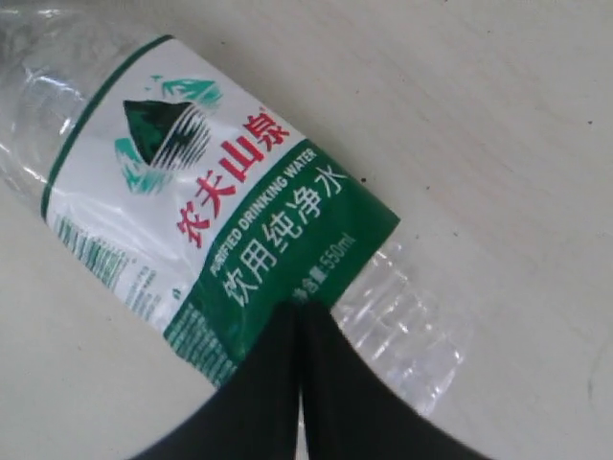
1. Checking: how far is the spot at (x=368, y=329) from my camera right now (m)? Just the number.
0.168
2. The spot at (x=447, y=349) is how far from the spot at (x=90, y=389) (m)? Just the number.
0.155
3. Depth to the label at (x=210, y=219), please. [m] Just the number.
0.121
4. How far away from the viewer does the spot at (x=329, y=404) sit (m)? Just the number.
0.073
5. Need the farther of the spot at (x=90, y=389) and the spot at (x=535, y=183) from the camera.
spot at (x=90, y=389)
